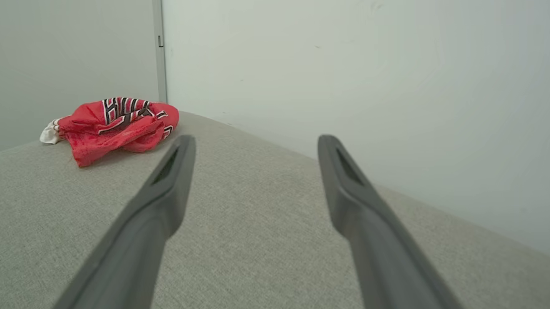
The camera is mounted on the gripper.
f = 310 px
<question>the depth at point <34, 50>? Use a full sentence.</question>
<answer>Looking through the camera, point <34, 50> is about 65.7 cm away.</answer>
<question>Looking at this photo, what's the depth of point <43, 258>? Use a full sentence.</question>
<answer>Point <43, 258> sits 27.8 cm from the camera.</answer>
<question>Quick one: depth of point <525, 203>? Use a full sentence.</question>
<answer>The camera sees point <525, 203> at a depth of 51.9 cm.</answer>
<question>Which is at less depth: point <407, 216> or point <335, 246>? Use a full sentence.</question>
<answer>Looking at point <407, 216> and point <335, 246>, what sits nearer the lens is point <335, 246>.</answer>
